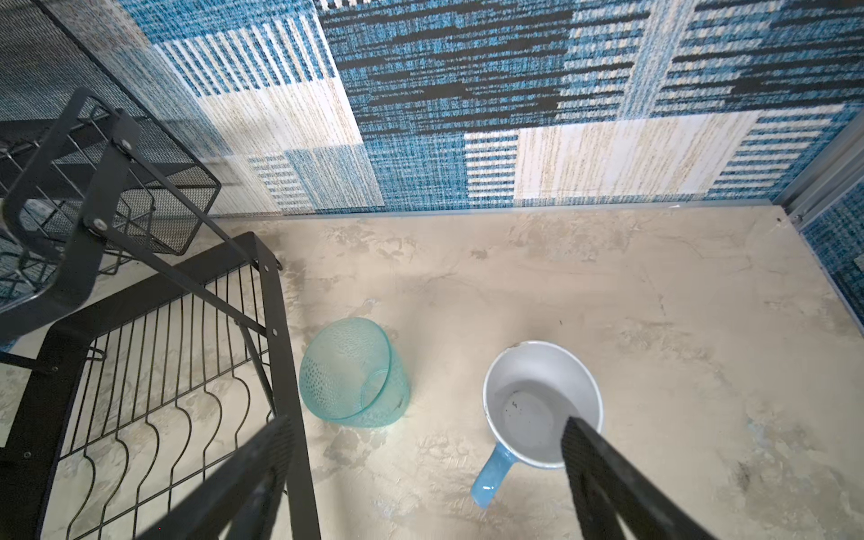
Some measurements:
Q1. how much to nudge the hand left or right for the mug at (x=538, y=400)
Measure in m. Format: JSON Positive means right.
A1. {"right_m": 0.111}

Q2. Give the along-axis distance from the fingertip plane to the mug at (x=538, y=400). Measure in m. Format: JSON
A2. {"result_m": 0.158}

